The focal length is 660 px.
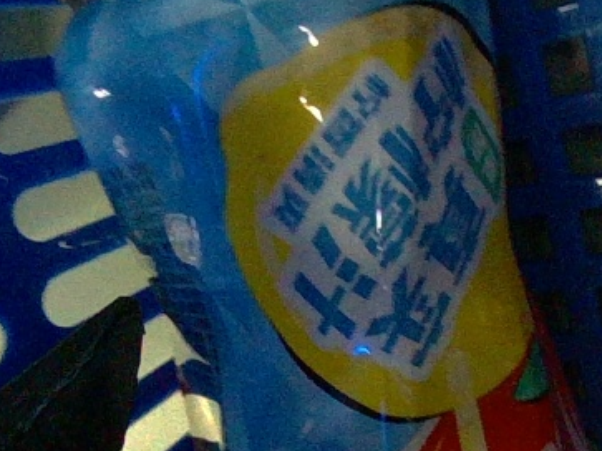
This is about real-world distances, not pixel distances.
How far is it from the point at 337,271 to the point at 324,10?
31mm

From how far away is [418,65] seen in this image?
0.254 ft

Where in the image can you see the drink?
[355, 199]

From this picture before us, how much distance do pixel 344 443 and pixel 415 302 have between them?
0.021 m

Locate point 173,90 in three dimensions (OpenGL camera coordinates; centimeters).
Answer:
(-1.5, 1.6, -7.9)

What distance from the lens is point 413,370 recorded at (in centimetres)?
8.5

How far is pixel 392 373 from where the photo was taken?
84 mm

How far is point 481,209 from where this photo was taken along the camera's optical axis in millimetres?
90

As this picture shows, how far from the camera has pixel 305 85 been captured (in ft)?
0.246

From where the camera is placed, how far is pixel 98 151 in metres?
0.089

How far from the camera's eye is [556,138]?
0.396ft

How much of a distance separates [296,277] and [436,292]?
0.061ft

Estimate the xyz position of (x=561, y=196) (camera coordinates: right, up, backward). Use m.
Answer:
(0.050, 0.006, -0.124)

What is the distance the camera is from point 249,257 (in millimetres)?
84
